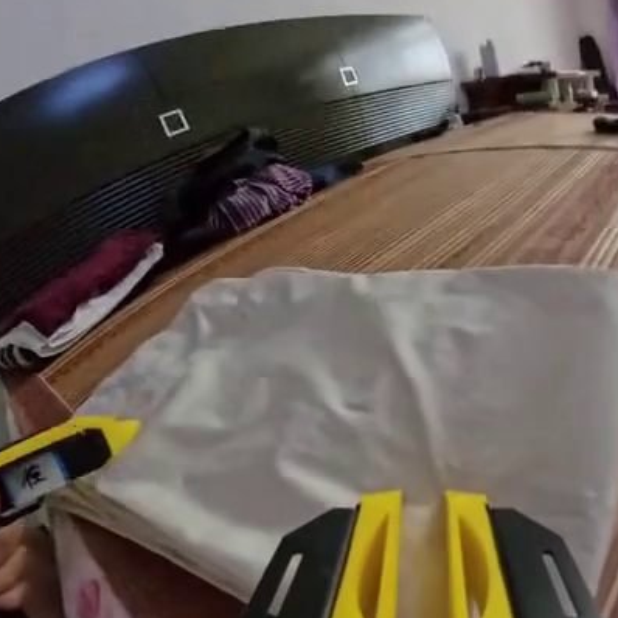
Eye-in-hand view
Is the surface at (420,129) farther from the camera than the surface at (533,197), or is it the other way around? The surface at (420,129)
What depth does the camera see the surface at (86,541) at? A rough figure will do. 305 millimetres
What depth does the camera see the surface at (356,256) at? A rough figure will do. 618 millimetres
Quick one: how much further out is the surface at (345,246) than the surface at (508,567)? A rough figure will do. 604 millimetres
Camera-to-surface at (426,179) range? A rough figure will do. 925 millimetres
